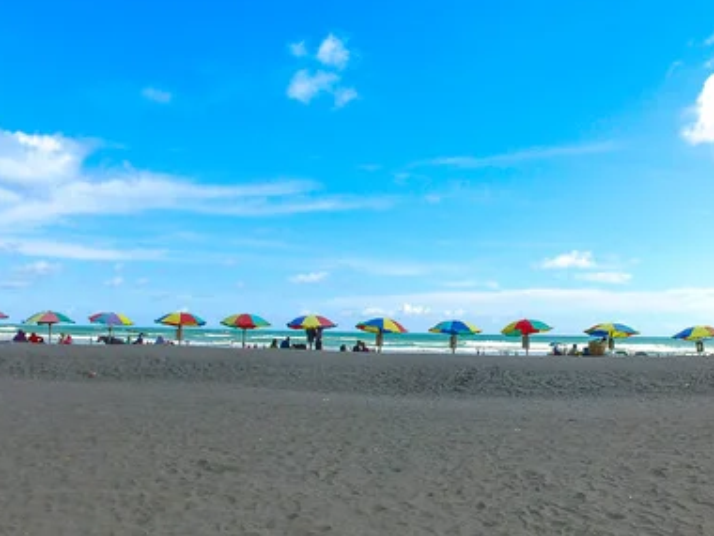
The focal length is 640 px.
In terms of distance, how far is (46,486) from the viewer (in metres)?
8.95

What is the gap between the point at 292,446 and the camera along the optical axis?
1182 centimetres

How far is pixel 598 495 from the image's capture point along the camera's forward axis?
8502 mm

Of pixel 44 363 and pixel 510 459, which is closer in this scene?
pixel 510 459

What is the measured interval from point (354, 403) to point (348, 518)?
10.5 meters

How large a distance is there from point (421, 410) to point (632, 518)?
949 centimetres

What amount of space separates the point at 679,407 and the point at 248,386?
13.6m

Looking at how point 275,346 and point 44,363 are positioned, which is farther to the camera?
point 275,346

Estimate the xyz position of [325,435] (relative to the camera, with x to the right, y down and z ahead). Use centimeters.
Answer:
(-61, 342, 1301)

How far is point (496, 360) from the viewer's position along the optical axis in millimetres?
27192

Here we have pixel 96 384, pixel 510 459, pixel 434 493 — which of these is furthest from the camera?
pixel 96 384

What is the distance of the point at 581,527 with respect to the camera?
24.1 feet

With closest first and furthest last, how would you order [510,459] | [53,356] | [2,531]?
[2,531], [510,459], [53,356]

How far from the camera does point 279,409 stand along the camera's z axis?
648 inches

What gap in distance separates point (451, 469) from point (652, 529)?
11.7 feet

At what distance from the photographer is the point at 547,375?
22848 millimetres

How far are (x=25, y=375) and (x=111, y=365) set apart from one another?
274 cm

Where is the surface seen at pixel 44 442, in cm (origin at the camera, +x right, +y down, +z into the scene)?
(-533, 302, 1145)

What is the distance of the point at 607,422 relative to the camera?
48.0 ft

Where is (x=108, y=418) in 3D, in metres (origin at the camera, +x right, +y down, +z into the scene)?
(-5.28, 3.24, 14.13)

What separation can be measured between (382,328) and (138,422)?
24.0 m

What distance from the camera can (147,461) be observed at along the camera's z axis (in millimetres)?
10393

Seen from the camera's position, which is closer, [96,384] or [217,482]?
[217,482]
